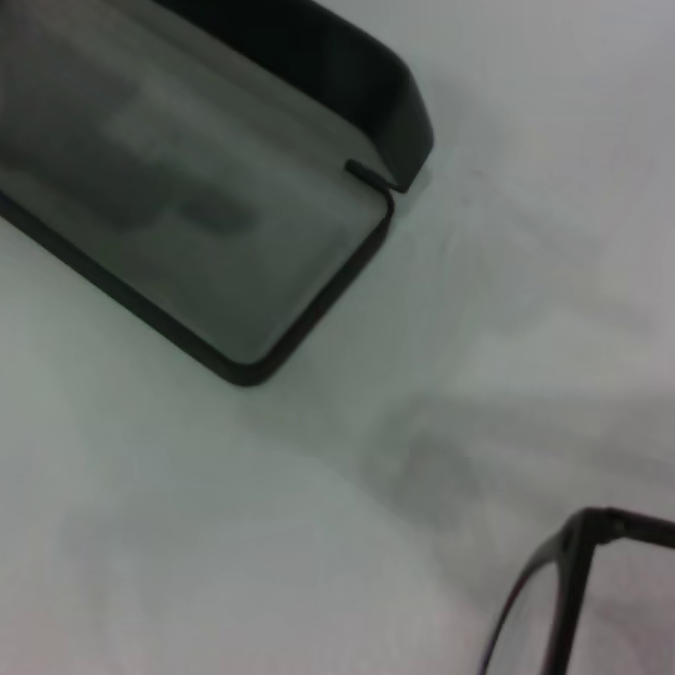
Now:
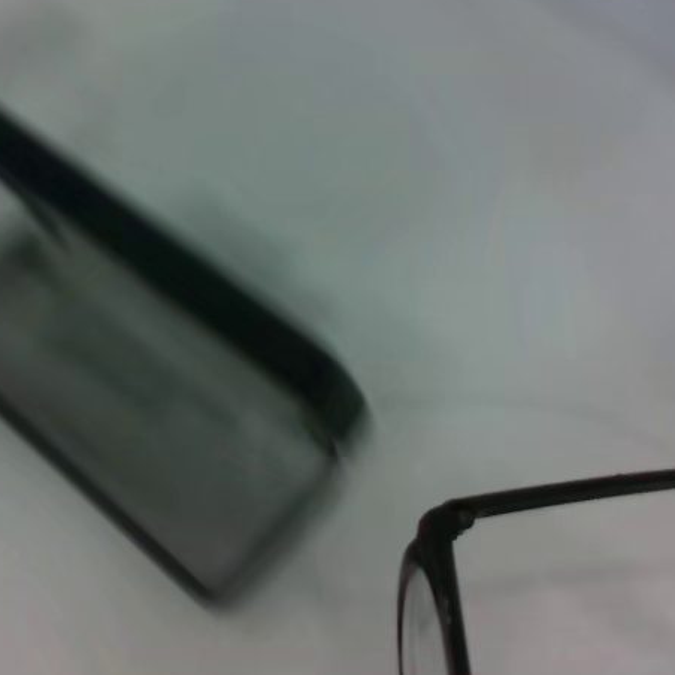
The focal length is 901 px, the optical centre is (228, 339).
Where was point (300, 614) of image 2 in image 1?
[363, 392]
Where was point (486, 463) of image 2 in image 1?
[573, 191]
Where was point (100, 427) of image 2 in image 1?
[98, 195]
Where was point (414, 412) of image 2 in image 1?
[481, 137]
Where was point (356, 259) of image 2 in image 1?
out of view
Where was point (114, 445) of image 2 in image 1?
[117, 216]
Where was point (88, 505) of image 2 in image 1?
[97, 290]
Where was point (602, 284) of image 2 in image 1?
out of view
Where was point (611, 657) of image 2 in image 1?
out of view
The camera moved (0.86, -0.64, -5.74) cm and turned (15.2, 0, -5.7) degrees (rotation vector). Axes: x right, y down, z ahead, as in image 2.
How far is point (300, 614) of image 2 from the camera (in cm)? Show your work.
Same point in image 1: (363, 392)
Lens distortion: small
Corrected for the turn = (363, 392) rotated by (-15.2, 0, 5.7) degrees = (352, 656)
Parallax in x = 352 - 300 = 52 px
Pixels from centre = 352 - 228 = 124 px
Depth = (focal length * move right - pixels from centre * move ahead) / parallax = (901 * 0.86 - 124 * (-5.74)) / 52 = (774.86 - (-711.76)) / 52 = 1486.62 / 52 = 28.6 cm
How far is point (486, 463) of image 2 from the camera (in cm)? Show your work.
Same point in image 1: (573, 191)
Lens distortion: small
Corrected for the turn = (573, 191) rotated by (-15.2, 0, 5.7) degrees = (573, 466)
Parallax in x = 573 - 486 = 87 px
Pixels from centre = 573 - 228 = 345 px
Depth = (focal length * move right - pixels from centre * move ahead) / parallax = (901 * 0.86 - 345 * (-5.74)) / 87 = (774.86 - (-1980.3)) / 87 = 2755.16 / 87 = 31.7 cm
